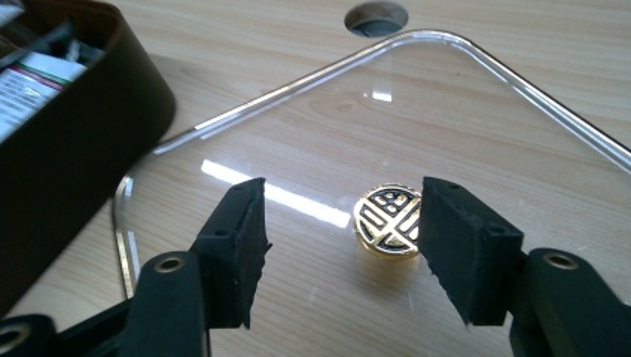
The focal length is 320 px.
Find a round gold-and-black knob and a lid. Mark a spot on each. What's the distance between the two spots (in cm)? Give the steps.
Round gold-and-black knob: at (387, 222), depth: about 14.1 cm
Lid: at (415, 118), depth: about 19.6 cm
Offset across the image: about 6.3 cm
Depth offset = 19.6 - 14.1 = 5.5 cm
Total distance = sqrt(offset across the image^2 + depth offset^2) = sqrt(6.3^2 + 5.5^2) = 8.4 cm
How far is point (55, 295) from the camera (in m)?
0.17
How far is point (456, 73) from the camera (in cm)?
21.1
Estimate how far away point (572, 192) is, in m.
0.16
